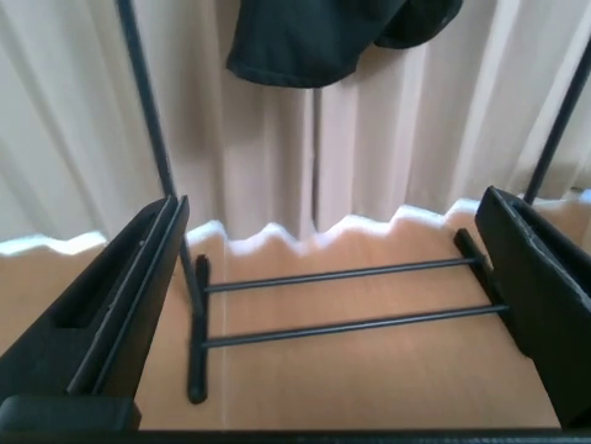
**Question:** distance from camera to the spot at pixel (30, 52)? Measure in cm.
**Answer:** Around 90 cm.

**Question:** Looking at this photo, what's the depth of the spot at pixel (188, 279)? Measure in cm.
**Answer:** Around 92 cm.

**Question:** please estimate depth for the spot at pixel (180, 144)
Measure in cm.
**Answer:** Around 103 cm.

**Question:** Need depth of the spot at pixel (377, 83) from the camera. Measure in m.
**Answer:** Around 0.98 m.

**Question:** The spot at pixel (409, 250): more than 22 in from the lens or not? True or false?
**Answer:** True.

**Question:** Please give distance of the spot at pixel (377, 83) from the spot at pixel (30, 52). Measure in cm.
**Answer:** Around 79 cm.

